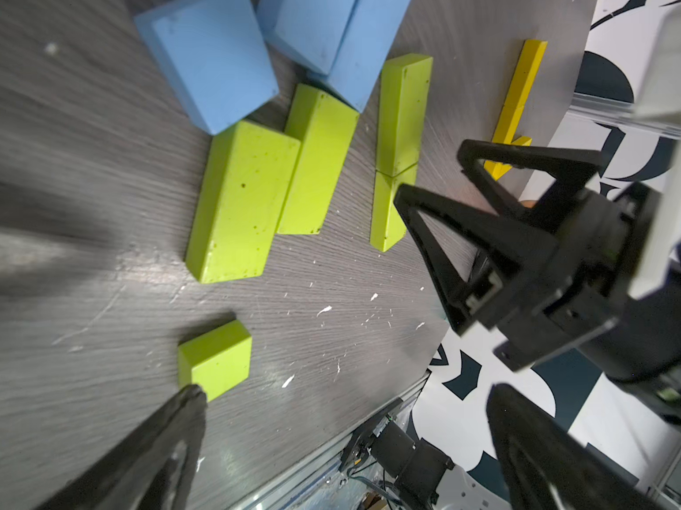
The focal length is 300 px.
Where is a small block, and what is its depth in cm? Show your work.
Position in the image: (250, 167)
Edges: (217, 281), (260, 126)
Size in the image = √((260 − 217)² + (281 − 126)²) = 161 px
Real size ≈ 6.0 cm
Depth = focal length × real size ÷ size in the image = 300 × 6.0 ÷ 161 = 11.2 cm
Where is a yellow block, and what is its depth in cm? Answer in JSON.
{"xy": [388, 231], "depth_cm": 21.5}
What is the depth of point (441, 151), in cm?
26.3
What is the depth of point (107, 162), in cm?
8.9
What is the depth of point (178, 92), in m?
0.090
